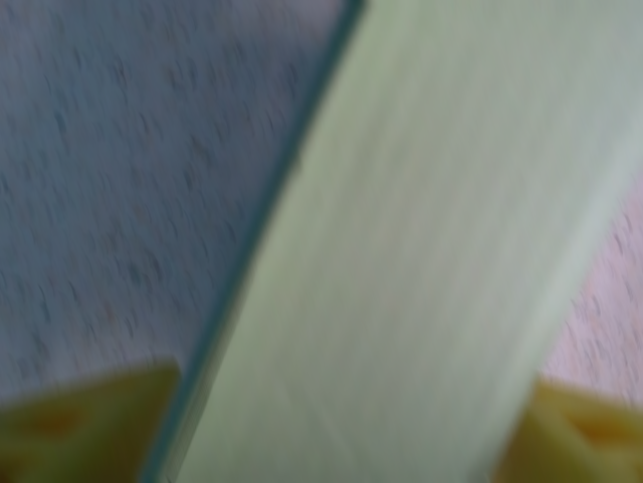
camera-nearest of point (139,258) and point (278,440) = Point (278,440).
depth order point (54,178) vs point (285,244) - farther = Point (54,178).
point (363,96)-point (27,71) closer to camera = Point (363,96).
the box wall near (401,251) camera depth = 2.3 in.
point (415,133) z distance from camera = 2.3 in.
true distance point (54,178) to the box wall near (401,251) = 5.8 in.
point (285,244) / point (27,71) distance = 5.8 in.
